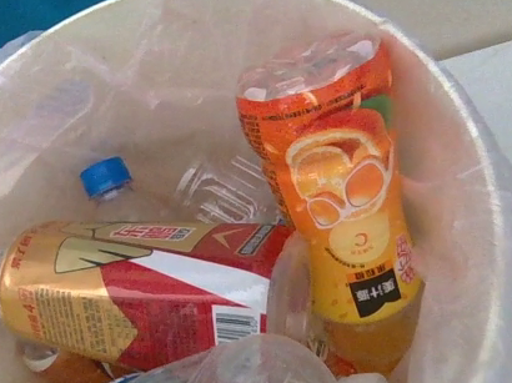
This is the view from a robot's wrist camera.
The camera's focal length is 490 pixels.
Width across the orange-label bottle @ [320, 132], please. Tell me briefly.
I'd say 5.2cm.
What's farther from the viewpoint: the blue-capped bottle @ [109, 186] or the orange-label bottle @ [320, 132]? Tell me briefly.
It's the blue-capped bottle.
how far between the bin @ [131, 79] and the blue-capped bottle @ [109, 186]
Tell me briefly.
About 6.7cm.
Compute the depth of the bin in camera coordinates. Tell me briefly.
It's 27.8cm away.
